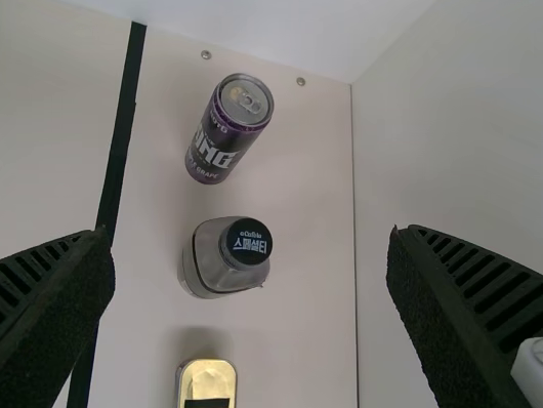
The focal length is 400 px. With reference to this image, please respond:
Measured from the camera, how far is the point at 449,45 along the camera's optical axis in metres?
0.433

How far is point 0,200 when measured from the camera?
405mm

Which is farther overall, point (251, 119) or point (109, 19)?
point (109, 19)

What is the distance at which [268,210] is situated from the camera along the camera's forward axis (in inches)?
20.09

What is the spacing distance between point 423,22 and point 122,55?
0.368 m

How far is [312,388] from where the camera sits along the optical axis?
0.464 meters

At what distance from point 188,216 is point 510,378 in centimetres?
43.1

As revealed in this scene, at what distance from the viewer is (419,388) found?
399 mm

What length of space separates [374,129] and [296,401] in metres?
0.355

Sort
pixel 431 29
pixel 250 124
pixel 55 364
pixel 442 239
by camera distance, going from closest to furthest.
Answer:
1. pixel 55 364
2. pixel 442 239
3. pixel 250 124
4. pixel 431 29

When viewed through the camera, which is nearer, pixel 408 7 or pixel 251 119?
pixel 251 119

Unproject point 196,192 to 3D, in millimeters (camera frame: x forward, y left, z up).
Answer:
(483, 90, 14)

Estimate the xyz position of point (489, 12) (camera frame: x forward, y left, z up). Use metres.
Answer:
(0.389, -0.212, 0.186)

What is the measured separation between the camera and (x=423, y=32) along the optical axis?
18.85 inches

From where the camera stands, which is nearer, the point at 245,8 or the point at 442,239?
the point at 442,239

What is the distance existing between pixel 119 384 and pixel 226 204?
0.737ft

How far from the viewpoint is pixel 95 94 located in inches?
18.62

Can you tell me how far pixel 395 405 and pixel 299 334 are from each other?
129mm

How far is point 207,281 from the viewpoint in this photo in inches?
13.35

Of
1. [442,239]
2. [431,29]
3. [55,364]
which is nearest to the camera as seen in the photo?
[55,364]

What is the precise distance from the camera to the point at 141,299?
16.75 inches

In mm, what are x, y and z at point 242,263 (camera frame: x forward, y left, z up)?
(308, 22, -46)

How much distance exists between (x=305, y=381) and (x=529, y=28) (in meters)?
0.421
